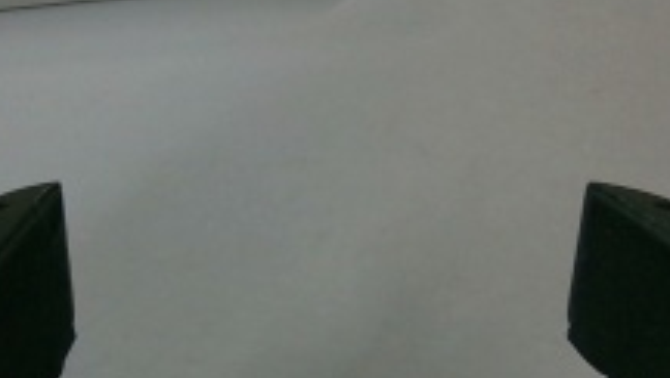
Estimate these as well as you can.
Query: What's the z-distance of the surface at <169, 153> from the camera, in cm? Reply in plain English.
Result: In this image, the depth of the surface at <169, 153> is roughly 19.9cm.
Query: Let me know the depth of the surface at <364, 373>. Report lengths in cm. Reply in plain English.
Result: The surface at <364, 373> appears at a camera distance of 16.4cm.
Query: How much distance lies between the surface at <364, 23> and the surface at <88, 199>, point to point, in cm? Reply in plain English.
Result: distance from the surface at <364, 23> to the surface at <88, 199> is roughly 10.4cm
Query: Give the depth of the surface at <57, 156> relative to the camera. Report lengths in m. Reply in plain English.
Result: The camera sees the surface at <57, 156> at a depth of 0.200m.
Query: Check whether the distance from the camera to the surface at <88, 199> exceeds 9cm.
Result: yes
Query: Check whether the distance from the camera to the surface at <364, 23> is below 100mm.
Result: no
